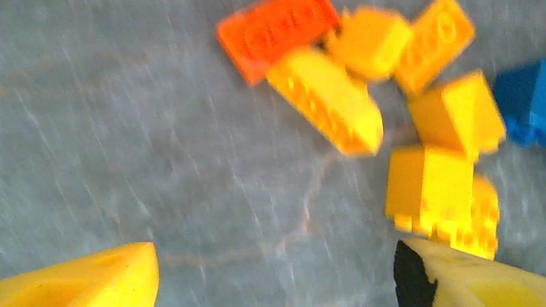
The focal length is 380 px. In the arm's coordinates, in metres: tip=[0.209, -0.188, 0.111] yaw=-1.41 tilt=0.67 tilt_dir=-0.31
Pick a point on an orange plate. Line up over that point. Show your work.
Orange plate: at (278, 27)
Going straight down, the gripper lands at: (208, 215)
Error right in the image ≈ 0.036 m
Error up in the image ≈ 0.098 m
Image right, in the arm's axes = (cos(yaw), sin(yaw)) = (cos(-1.41), sin(-1.41)) = (0.160, -0.987)
Image up, in the arm's axes = (-sin(yaw), cos(yaw)) = (0.987, 0.160)
Move = error right × image right + error up × image up = 0.036 × (0.160, -0.987) + 0.098 × (0.987, 0.160) = (0.102, -0.020) m
Goal = tip + move = (0.209, -0.188) + (0.102, -0.020) = (0.311, -0.208) m
Length of the move = √(0.102² + (-0.020)²) = 0.104 m
Lined up to begin with (within 0.02 m)? 0.104 ≥ 0.02, so no
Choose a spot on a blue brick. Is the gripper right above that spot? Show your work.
Blue brick: at (541, 102)
Going straight down, the gripper lands at: (208, 215)
Error right in the image ≈ 0.193 m
Error up in the image ≈ 0.060 m
Image right, in the arm's axes = (cos(yaw), sin(yaw)) = (cos(-1.41), sin(-1.41)) = (0.160, -0.987)
Image up, in the arm's axes = (-sin(yaw), cos(yaw)) = (0.987, 0.160)
Move = error right × image right + error up × image up = 0.193 × (0.160, -0.987) + 0.060 × (0.987, 0.160) = (0.090, -0.181) m
Goal = tip + move = (0.209, -0.188) + (0.090, -0.181) = (0.299, -0.369) m
Length of the move = √(0.090² + (-0.181)²) = 0.202 m
Lined up (within 0.02 m)? 0.202 ≥ 0.02, so no
